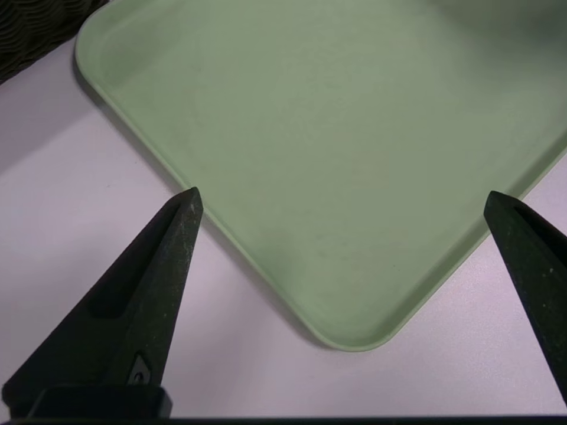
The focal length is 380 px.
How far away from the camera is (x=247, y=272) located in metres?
0.234

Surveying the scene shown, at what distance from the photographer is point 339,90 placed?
0.846 ft

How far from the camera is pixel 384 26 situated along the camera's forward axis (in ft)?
0.882

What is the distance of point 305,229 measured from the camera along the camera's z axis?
0.783 ft

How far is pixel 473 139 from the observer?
10.01 inches

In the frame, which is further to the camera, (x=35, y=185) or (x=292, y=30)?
(x=292, y=30)

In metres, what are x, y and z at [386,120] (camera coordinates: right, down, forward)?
(0.070, -0.062, 0.255)

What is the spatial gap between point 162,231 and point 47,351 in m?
0.038

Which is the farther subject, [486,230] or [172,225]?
[486,230]

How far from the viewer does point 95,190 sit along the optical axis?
0.241 meters

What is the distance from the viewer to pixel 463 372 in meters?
0.227

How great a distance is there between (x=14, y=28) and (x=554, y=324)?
28.0 centimetres

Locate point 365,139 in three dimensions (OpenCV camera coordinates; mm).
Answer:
(55, -49, 252)

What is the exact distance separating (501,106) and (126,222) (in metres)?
0.265

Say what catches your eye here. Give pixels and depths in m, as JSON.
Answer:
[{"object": "tray", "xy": [349, 118], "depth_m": 0.254}]

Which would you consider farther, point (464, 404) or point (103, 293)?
point (464, 404)

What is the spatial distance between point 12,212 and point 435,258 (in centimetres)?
25.9

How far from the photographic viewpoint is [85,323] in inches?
2.93
